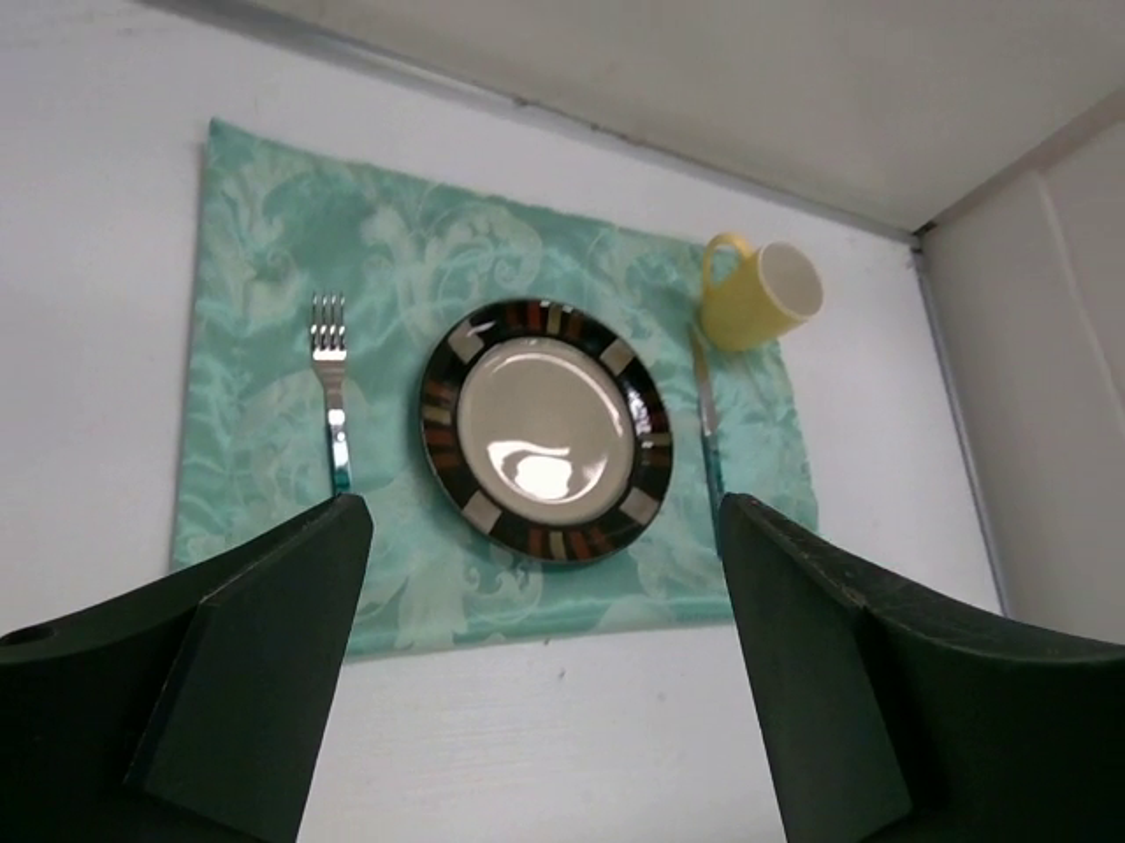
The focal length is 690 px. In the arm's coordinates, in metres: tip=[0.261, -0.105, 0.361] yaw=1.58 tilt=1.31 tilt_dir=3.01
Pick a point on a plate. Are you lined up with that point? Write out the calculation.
Plate: pixel (545, 420)
Where the gripper would land if it went straight down: (317, 643)
Error right in the picture: about 0.159 m
Error up in the picture: about 0.183 m
Picture right, in the arm's axes = (cos(yaw), sin(yaw)) = (cos(1.58), sin(1.58)) = (-0.009, 1.000)
Picture up, in the arm's axes = (-sin(yaw), cos(yaw)) = (-1.000, -0.009)
Move = error right * picture right + error up * picture up = 0.159 * (-0.009, 1.000) + 0.183 * (-1.000, -0.009) = (-0.184, 0.157) m
New position = tip + move = (0.261, -0.105) + (-0.184, 0.157) = (0.077, 0.052) m
Distance to move = sqrt((-0.184)^2 + 0.157^2) = 0.242 m
Lined up (within 0.02 m)? 0.242 >= 0.02, so no
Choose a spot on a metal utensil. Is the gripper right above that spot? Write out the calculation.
Metal utensil: pixel (326, 325)
Where the gripper would land if it went straight down: (317, 643)
Error right in the picture: about -0.023 m
Error up in the picture: about 0.225 m
Picture right, in the arm's axes = (cos(yaw), sin(yaw)) = (cos(1.58), sin(1.58)) = (-0.009, 1.000)
Picture up, in the arm's axes = (-sin(yaw), cos(yaw)) = (-1.000, -0.009)
Move = error right * picture right + error up * picture up = -0.023 * (-0.009, 1.000) + 0.225 * (-1.000, -0.009) = (-0.225, -0.025) m
New position = tip + move = (0.261, -0.105) + (-0.225, -0.025) = (0.036, -0.130) m
Distance to move = sqrt((-0.225)^2 + (-0.025)^2) = 0.226 m
Lined up (within 0.02 m)? 0.226 >= 0.02, so no
